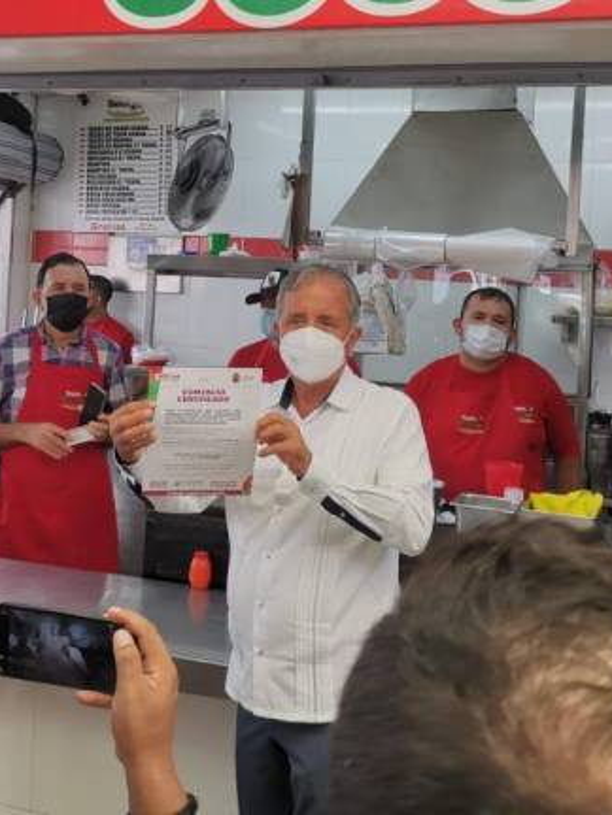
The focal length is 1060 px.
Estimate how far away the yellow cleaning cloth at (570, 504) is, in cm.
339.5
